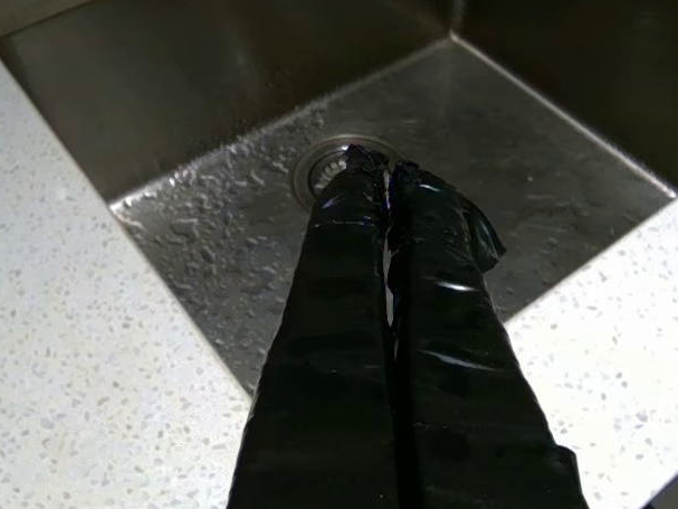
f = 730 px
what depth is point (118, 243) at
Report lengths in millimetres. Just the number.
377
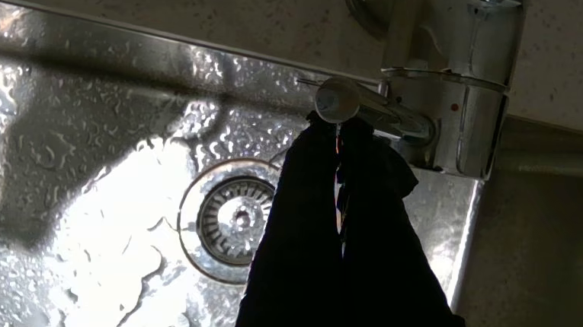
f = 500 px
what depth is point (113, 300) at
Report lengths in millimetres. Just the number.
413
